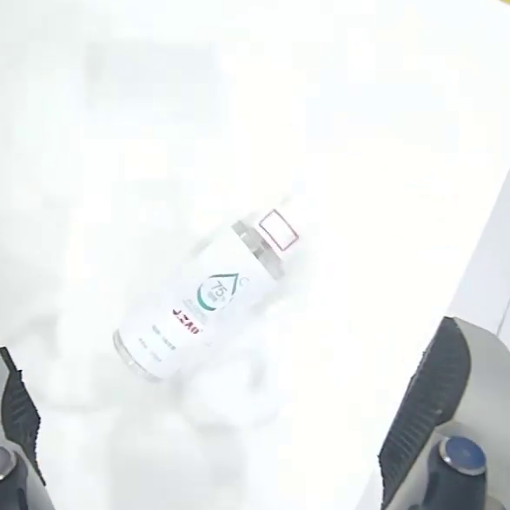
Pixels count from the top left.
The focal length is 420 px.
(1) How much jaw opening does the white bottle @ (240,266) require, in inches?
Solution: The white bottle @ (240,266): about 1.4 in.
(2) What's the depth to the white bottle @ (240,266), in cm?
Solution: Close to 20.0 cm.
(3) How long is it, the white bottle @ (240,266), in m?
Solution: Best guess, 0.109 m.
